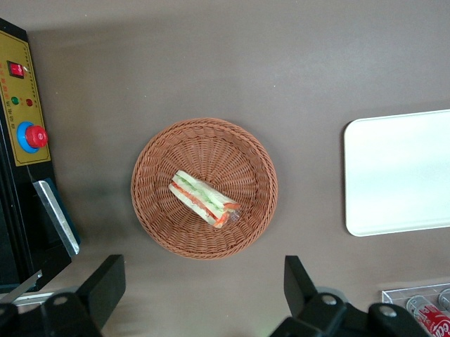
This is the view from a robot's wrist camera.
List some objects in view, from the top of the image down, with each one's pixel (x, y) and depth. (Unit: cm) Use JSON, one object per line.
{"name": "brown wicker basket", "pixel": [220, 153], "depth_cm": 56.9}
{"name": "white rectangular tray", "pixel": [397, 167], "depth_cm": 59.6}
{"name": "wrapped sandwich", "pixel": [216, 208], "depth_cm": 48.7}
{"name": "black yellow control box", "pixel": [30, 243], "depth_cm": 47.2}
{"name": "red soda can", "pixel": [437, 324], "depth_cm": 58.1}

